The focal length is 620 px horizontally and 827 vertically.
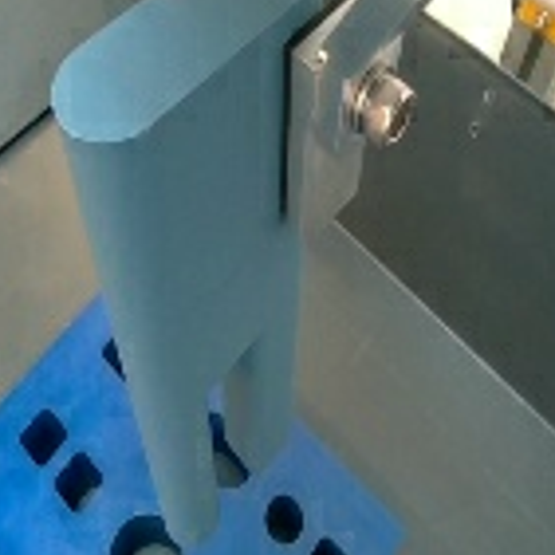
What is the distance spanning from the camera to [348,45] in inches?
4.38

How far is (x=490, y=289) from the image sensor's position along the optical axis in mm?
452

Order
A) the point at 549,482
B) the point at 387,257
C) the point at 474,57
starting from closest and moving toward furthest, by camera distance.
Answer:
the point at 474,57 < the point at 549,482 < the point at 387,257

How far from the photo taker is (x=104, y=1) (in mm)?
574

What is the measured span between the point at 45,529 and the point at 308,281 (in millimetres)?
242

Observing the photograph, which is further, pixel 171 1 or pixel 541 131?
pixel 541 131

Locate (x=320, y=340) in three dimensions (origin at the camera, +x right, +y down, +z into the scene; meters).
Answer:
(0.033, 0.036, 0.473)

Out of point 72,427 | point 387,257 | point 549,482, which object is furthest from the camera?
point 387,257

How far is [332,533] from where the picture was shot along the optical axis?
36.2 centimetres

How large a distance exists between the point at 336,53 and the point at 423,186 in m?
0.361

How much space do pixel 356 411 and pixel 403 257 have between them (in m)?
0.103

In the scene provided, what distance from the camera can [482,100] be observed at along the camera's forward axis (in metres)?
0.410

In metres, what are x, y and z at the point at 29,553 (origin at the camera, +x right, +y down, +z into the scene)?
(-0.142, 0.118, 0.343)

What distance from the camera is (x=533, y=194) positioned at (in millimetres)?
409

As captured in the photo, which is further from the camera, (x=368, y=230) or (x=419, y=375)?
(x=368, y=230)

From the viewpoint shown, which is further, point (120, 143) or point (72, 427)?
point (72, 427)

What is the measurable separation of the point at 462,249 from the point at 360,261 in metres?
0.085

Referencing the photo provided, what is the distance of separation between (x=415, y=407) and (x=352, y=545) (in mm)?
120

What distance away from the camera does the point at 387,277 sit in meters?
0.501

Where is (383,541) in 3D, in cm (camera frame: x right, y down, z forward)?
(6.2, 11.6, 36.3)

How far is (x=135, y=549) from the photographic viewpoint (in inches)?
15.09

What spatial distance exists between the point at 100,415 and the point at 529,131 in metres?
0.303

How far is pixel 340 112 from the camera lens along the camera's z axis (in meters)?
0.118
